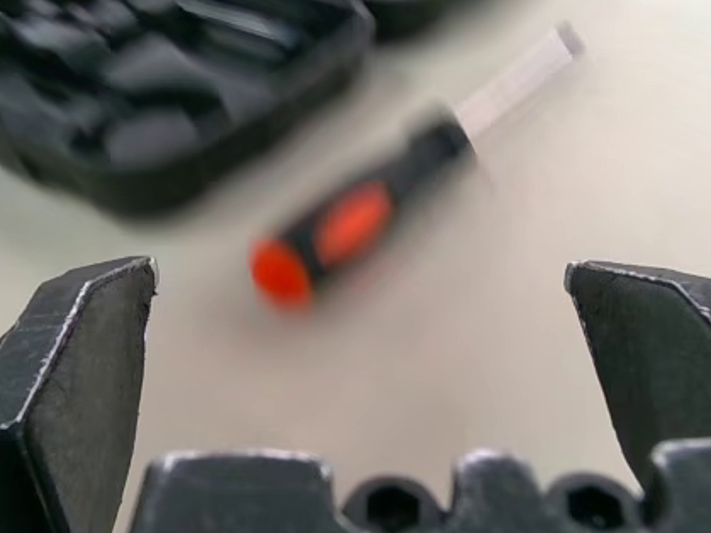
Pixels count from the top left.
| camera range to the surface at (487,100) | 27.2 centimeters |
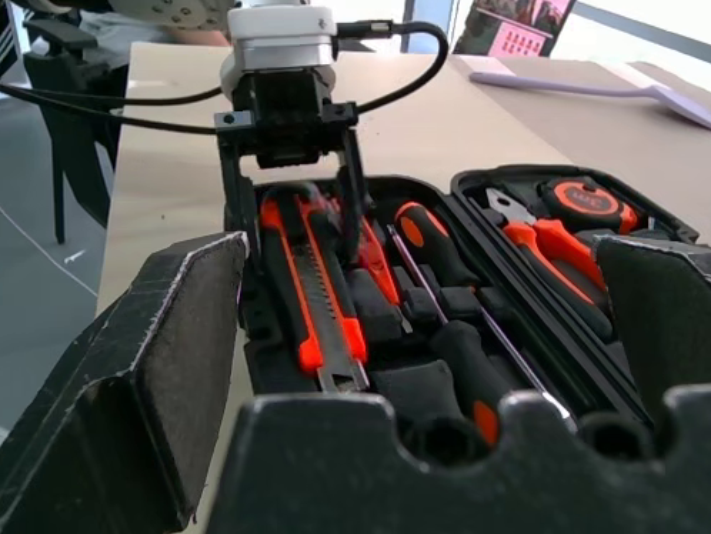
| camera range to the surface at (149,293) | 7.1 centimeters |
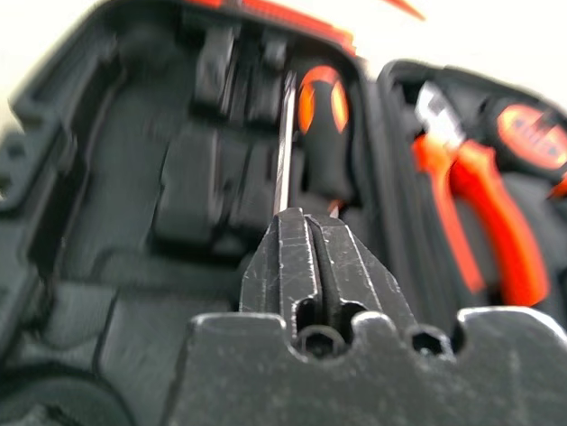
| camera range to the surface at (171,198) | 12.3 centimeters |
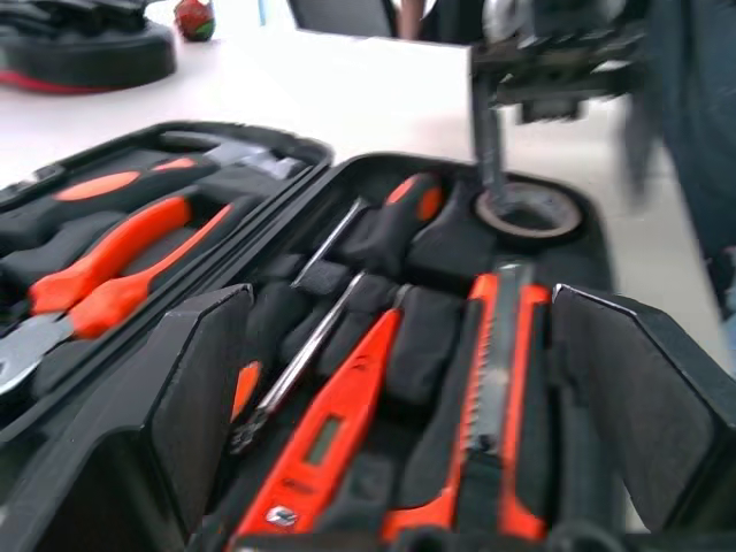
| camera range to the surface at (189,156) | 28.1 centimeters |
